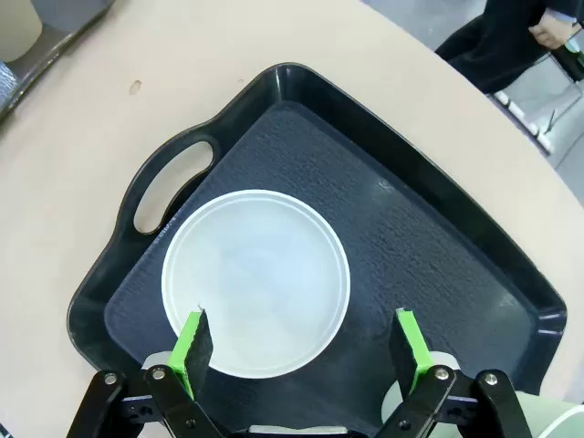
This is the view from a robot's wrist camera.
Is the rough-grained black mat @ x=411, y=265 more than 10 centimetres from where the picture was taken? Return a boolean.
true

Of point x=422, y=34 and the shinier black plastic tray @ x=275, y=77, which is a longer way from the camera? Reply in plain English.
Point x=422, y=34 lies farther out.

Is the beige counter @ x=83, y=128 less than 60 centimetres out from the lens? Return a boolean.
true

